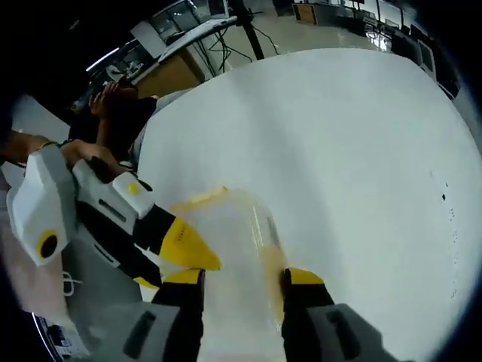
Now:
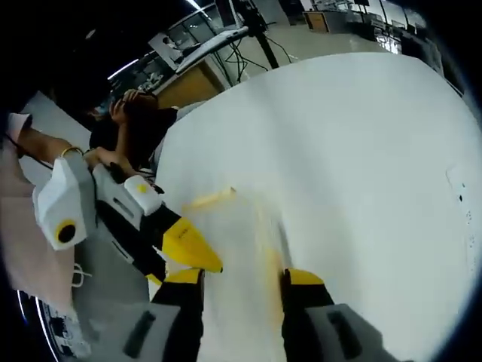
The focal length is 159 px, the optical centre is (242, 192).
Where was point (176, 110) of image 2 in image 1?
[156, 99]
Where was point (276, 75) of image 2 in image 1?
[262, 67]
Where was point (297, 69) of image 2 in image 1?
[284, 61]
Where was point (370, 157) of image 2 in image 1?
[357, 155]
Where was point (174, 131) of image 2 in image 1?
[155, 122]
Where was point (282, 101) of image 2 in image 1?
[269, 94]
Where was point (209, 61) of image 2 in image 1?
[192, 49]
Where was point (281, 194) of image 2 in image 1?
[270, 190]
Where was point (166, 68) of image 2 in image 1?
[146, 56]
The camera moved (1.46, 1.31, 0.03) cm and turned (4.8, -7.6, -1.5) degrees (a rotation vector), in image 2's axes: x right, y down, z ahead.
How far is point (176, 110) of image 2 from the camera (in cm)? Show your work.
Match in image 1: (156, 99)
Lens distortion: too large to triangulate
Estimated depth: about 84.1 cm
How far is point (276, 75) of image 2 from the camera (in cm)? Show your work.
Match in image 1: (262, 67)
Lens distortion: too large to triangulate
Estimated depth: about 33.4 cm
